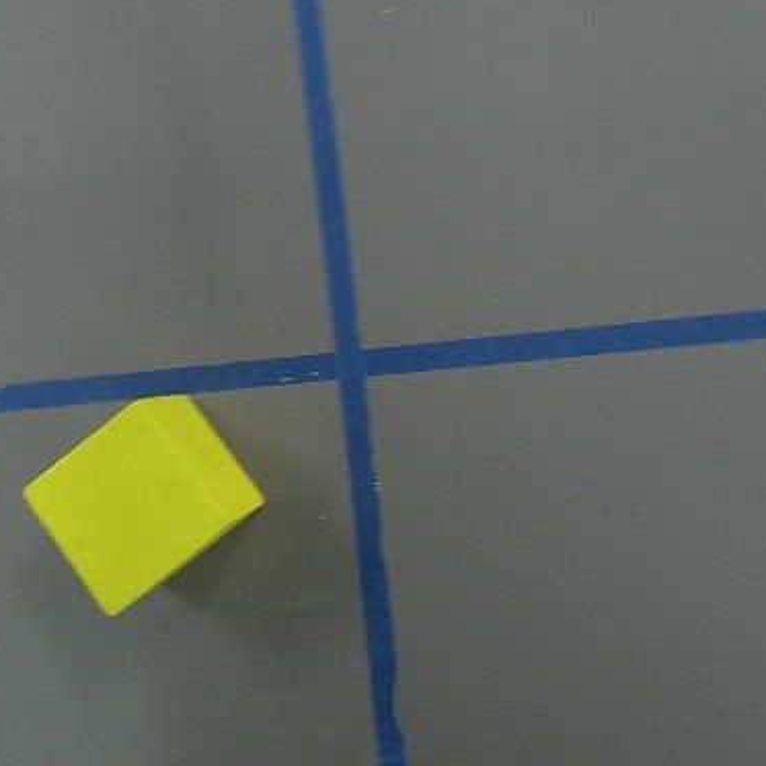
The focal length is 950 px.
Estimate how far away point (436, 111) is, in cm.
35.0
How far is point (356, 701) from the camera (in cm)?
33.6
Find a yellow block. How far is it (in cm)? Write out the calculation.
Pixel: (150, 489)
Endpoints: (64, 554), (218, 439)
Apparent size = √((218 − 64)² + (554 − 439)²) = 192 px
True size ≈ 6.3 cm
Distance = focal length × true size / apparent size = 950 × 6.3 / 192 = 31.2 cm
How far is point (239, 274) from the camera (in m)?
0.353
